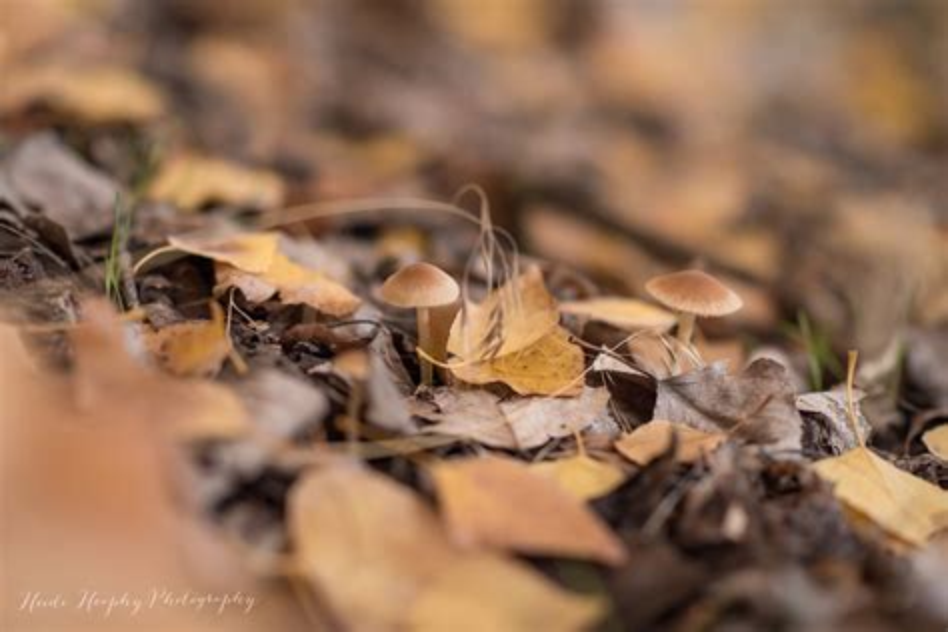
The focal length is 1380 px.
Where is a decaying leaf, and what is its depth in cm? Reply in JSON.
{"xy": [267, 271], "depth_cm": 36.1}
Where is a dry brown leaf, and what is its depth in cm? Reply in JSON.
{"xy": [519, 511], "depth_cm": 27.8}
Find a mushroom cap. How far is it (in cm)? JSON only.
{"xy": [695, 293], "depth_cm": 35.8}
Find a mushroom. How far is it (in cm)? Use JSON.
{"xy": [425, 301], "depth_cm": 33.6}
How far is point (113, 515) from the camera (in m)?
0.262
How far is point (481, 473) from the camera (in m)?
0.284
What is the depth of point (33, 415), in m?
0.270
